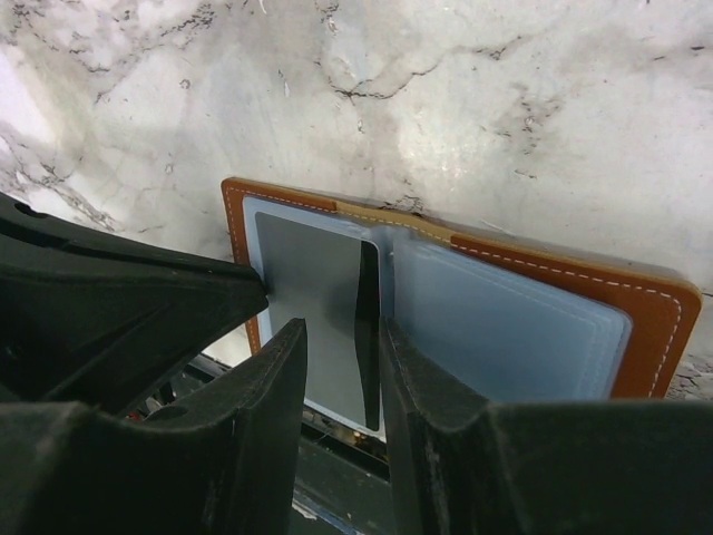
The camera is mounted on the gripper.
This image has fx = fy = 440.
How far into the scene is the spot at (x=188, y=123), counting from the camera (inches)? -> 6.8 in
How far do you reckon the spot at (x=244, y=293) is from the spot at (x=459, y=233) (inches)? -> 3.4 in
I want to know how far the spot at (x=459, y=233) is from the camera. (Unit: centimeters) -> 12.4 cm
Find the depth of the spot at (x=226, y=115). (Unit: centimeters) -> 15.9 cm
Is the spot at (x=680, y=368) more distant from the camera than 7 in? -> No
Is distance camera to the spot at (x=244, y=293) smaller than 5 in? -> No
